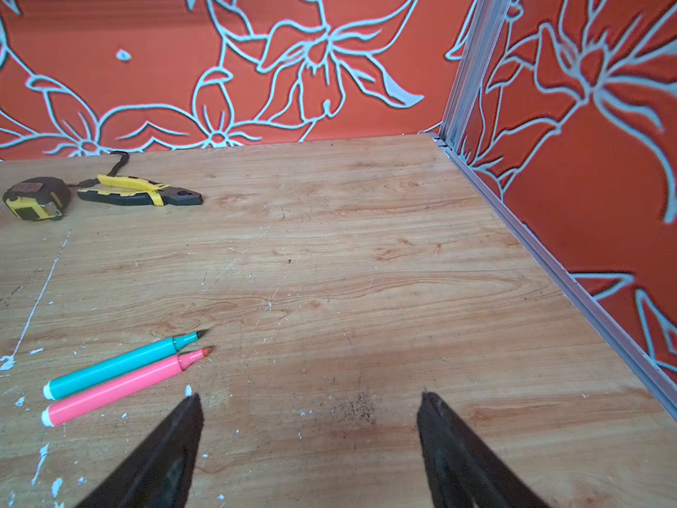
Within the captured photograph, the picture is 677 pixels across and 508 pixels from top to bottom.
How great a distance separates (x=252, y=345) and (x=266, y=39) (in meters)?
0.44

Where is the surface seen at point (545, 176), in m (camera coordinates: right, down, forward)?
(0.289, -0.103, 0.429)

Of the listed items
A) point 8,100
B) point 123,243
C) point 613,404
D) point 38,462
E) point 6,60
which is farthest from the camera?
point 8,100

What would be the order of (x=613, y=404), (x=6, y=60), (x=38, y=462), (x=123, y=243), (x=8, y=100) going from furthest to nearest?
(x=8, y=100), (x=6, y=60), (x=123, y=243), (x=613, y=404), (x=38, y=462)

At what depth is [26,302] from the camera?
266mm

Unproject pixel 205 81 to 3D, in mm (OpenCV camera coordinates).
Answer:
(-225, -273, 452)

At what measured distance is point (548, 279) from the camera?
33.7 centimetres

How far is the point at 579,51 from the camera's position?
14.43 inches

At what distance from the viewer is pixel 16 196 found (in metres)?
0.32

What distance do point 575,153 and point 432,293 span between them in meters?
0.26

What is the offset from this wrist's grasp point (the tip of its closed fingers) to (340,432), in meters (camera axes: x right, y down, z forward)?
(0.011, 0.078, 0.125)

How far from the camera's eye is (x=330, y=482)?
0.20 m

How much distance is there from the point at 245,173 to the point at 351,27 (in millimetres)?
277

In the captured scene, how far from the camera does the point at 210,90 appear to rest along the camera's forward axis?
1.516 ft

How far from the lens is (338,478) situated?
0.661 ft

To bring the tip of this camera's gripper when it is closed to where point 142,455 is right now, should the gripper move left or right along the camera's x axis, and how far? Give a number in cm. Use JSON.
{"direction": "left", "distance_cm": 3.6}

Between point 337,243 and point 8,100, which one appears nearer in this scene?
point 337,243

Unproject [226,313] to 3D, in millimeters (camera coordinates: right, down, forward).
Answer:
(-114, 56, 277)

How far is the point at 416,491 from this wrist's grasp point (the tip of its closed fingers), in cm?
16.0

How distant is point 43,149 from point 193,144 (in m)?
0.27

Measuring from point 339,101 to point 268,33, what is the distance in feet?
0.51

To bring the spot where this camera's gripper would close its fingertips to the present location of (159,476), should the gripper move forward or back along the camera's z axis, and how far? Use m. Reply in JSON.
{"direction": "back", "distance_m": 0.030}

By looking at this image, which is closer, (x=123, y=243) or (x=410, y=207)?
(x=123, y=243)

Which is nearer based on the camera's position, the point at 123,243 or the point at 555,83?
the point at 123,243

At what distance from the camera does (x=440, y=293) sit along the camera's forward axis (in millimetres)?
314

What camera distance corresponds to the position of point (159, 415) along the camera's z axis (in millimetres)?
214

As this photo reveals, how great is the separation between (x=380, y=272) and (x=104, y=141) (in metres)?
0.54
